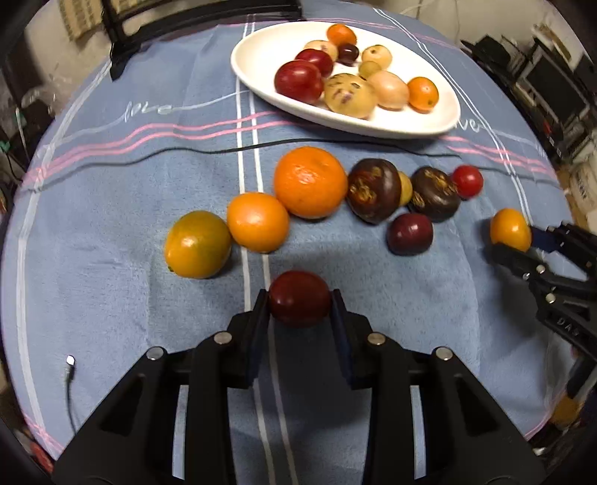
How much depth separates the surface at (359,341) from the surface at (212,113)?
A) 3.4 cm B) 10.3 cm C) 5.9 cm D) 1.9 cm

B

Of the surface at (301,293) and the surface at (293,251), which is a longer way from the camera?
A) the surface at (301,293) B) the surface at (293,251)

B

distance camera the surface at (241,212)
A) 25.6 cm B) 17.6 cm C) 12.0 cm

C

